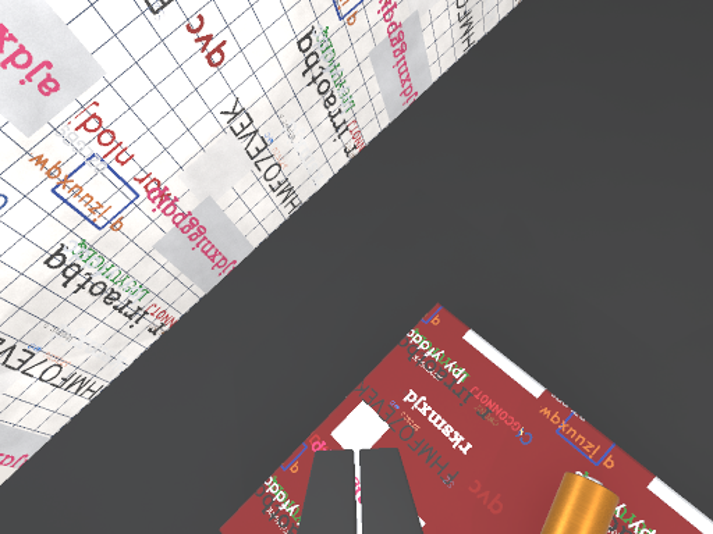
(1) how far away is the spot at pixel (690, 317) from the camera in this shot
1) 30.2 inches
2) 7.7 inches
3) 15.3 inches
4) 3.9 inches
Solution: 2
(2) how far away is the spot at pixel (538, 224) from the camera in this shot
1) 4.4 inches
2) 9.0 inches
Solution: 2
(3) how far away is the spot at pixel (535, 74) from the camera in this shot
1) 4.9 inches
2) 7.1 inches
3) 10.3 inches
4) 15.0 inches
Solution: 3
(4) how far away is the spot at pixel (160, 429) from the camera in this shot
1) 17.7 inches
2) 4.6 inches
3) 9.0 inches
Solution: 3
(5) how far away is the spot at pixel (674, 449) from the camera in this shot
1) 3.8 inches
2) 7.1 inches
Solution: 2
(6) how far away is the spot at pixel (188, 271) from the camera in this shot
1) 29.5 inches
2) 17.3 inches
Solution: 2
(7) Distance from the spot at pixel (538, 224) to the spot at pixel (188, 271)?
1) 21.3 inches
2) 11.4 inches
3) 39.9 inches
Solution: 2
(8) Estimate the distance from the camera to the spot at pixel (243, 280).
1) 3.4 inches
2) 9.9 inches
3) 4.9 inches
4) 7.0 inches
Solution: 2
